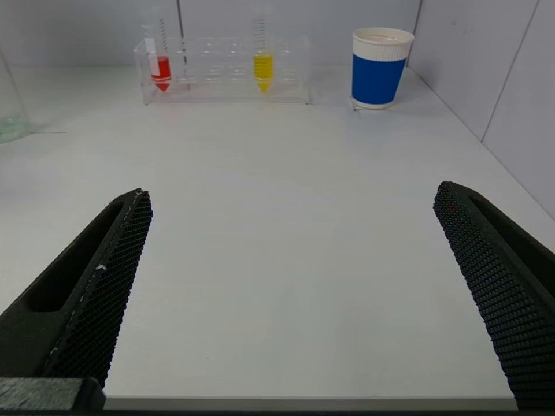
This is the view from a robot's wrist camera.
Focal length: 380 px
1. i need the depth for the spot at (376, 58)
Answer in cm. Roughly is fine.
approx. 48 cm
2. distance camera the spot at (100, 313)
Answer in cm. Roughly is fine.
approx. 8 cm
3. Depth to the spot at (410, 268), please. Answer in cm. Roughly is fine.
approx. 29 cm
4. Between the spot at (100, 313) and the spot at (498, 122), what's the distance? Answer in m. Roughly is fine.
approx. 0.46 m
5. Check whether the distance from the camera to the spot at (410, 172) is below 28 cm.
nope
